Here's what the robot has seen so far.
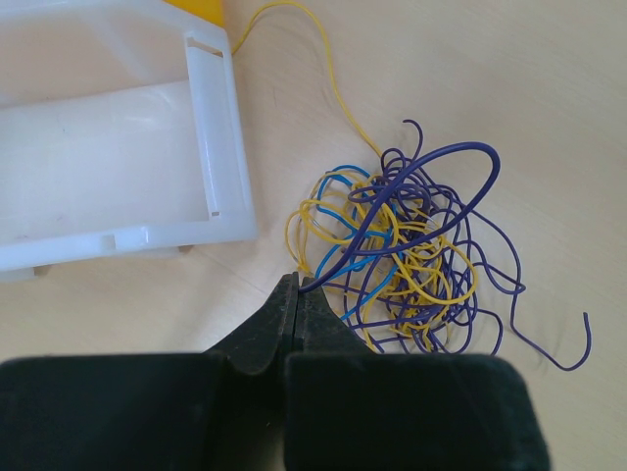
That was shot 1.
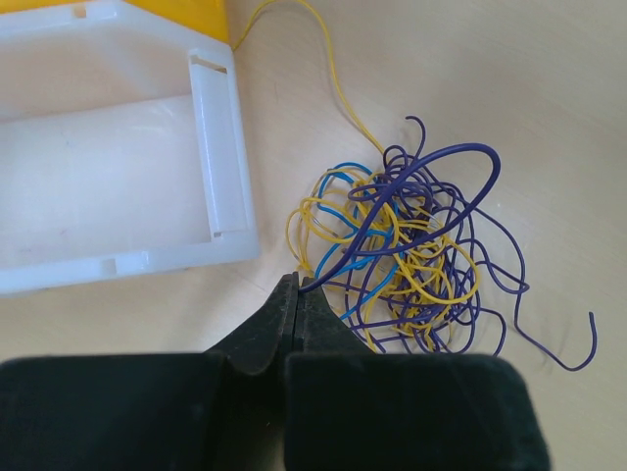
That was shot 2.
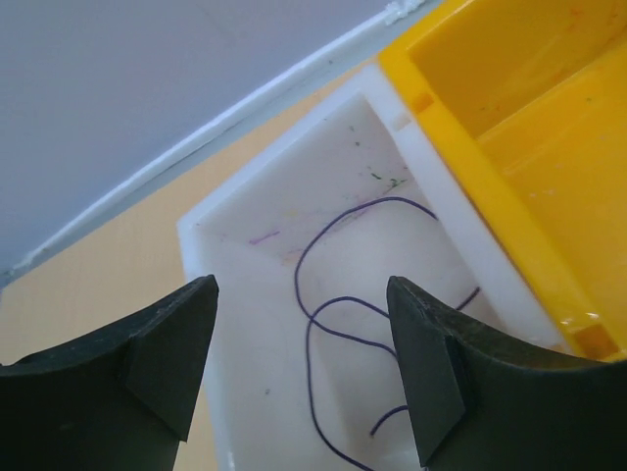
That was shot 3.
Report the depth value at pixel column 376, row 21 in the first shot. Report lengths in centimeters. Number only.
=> 25.1
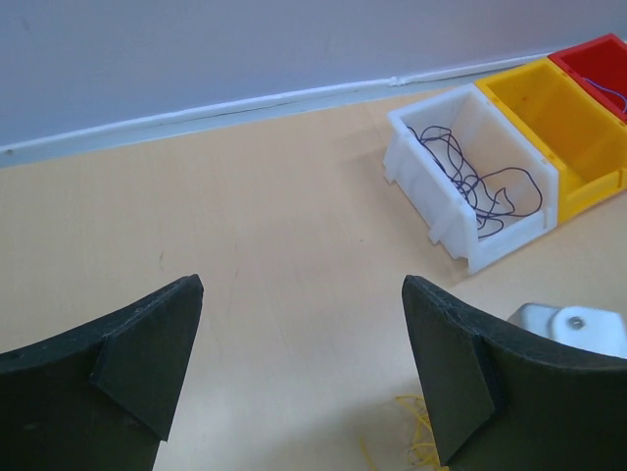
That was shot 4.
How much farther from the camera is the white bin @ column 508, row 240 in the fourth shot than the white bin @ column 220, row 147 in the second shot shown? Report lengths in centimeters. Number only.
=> 18.6
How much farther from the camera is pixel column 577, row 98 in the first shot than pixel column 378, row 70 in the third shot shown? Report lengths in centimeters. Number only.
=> 9.5
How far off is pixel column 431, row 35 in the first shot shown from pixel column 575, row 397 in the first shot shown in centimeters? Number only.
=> 25.0
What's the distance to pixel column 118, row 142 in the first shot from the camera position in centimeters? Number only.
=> 23.7
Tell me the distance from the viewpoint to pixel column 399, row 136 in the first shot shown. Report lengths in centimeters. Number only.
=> 24.6
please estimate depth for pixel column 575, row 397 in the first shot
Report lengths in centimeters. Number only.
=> 23.9
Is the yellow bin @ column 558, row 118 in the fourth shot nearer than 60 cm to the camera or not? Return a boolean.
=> True
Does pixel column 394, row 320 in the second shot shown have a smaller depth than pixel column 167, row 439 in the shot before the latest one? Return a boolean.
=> False
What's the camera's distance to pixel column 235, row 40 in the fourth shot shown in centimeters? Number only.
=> 42.9
